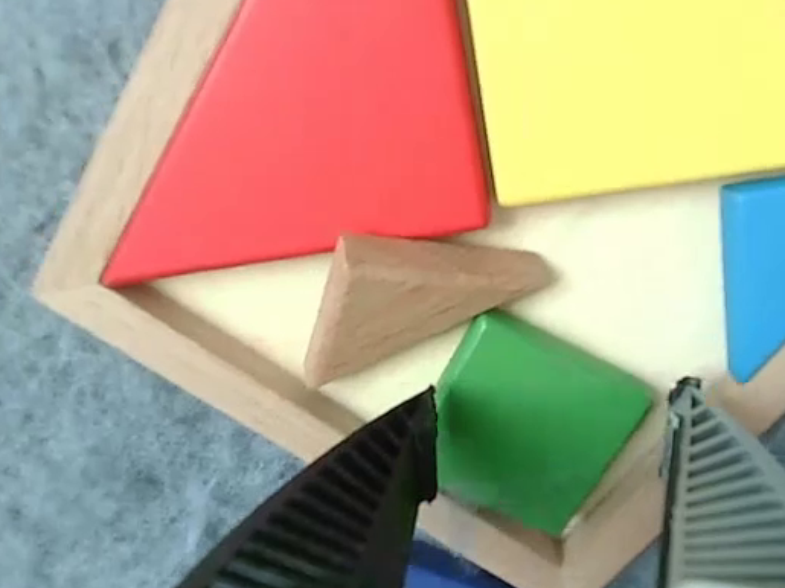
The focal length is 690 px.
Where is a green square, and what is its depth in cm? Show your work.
Position in the image: (528, 431)
Edge pixels: (438, 384), (608, 467)
Apparent size = √((608 − 438)² + (467 − 384)²) = 189 px
Real size ≈ 3.6 cm
Distance = focal length × real size / apparent size = 690 × 3.6 / 189 = 13.1 cm
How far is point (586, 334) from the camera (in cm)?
12.5
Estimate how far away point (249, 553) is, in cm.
8.8
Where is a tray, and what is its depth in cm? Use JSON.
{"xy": [101, 291], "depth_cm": 12.1}
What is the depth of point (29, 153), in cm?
12.1
